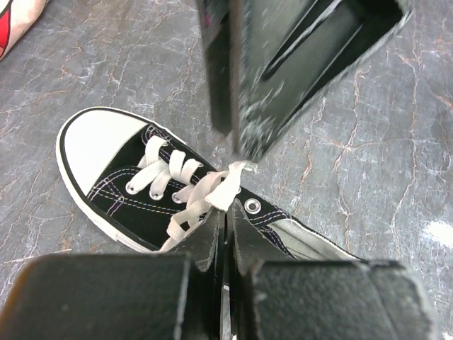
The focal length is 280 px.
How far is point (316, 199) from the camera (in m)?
0.256
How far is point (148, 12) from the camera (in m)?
0.316
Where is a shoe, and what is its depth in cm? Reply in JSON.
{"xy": [144, 187], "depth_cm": 18.9}
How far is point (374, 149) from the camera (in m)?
0.286
